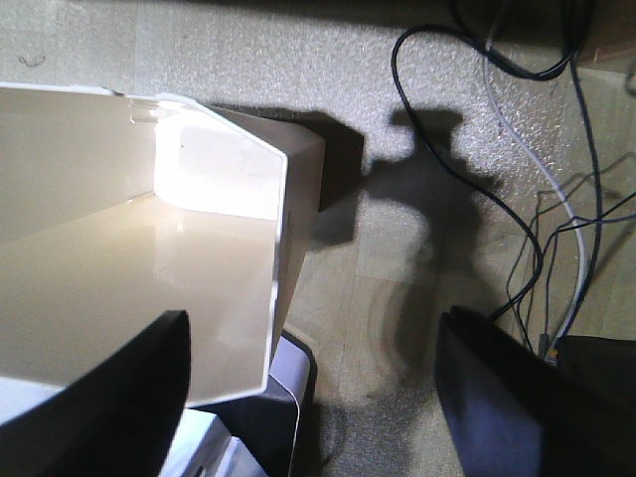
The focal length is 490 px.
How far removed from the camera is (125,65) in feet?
2.504

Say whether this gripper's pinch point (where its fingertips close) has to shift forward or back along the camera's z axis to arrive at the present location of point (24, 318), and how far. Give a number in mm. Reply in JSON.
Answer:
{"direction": "forward", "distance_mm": 264}

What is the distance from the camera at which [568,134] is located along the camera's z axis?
0.737m

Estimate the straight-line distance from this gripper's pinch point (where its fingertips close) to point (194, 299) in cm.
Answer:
35.7

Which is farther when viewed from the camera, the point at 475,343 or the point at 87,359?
the point at 87,359

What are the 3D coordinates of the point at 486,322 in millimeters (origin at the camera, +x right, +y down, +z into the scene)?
(38, 22, 112)

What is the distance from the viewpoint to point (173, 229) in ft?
2.135

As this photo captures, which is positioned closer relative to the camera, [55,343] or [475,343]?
[475,343]

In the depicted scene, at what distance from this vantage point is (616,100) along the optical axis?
2.372 feet

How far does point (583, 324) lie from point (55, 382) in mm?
745

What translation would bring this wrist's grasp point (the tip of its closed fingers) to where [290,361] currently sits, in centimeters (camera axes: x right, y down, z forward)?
(-4.3, 17.5, 61.1)

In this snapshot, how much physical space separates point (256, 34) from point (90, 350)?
21.26 inches

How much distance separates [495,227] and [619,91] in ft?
0.845

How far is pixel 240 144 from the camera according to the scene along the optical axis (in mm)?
758

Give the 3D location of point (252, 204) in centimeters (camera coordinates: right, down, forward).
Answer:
(-10.5, -3.0, 77.3)

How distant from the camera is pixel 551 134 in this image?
73.9cm

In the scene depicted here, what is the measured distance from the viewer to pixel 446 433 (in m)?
0.841

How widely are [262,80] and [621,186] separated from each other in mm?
560

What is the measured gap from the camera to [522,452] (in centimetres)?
8.1

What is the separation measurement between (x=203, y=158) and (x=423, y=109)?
0.342 metres

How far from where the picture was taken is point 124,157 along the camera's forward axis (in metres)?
0.689

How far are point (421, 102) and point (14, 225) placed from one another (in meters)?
0.547

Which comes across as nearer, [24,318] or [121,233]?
[24,318]

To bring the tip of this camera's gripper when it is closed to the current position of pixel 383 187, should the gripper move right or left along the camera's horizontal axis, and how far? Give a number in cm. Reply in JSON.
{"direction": "right", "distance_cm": 9.9}

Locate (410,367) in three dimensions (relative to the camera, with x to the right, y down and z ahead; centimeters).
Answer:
(15.2, 24.0, 82.4)

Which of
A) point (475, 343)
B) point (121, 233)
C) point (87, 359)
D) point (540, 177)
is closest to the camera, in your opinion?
point (475, 343)

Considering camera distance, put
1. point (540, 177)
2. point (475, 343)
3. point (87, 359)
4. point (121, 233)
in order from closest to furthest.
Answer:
point (475, 343), point (87, 359), point (121, 233), point (540, 177)
